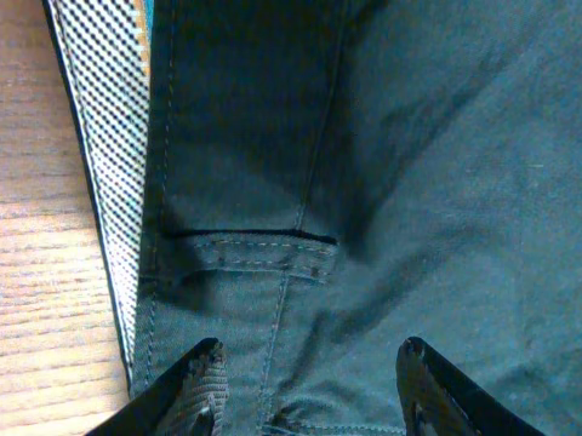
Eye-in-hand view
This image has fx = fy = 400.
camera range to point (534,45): 11.0 centimetres
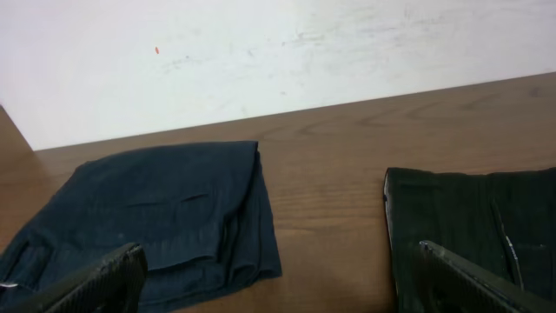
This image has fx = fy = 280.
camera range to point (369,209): 33.4 centimetres
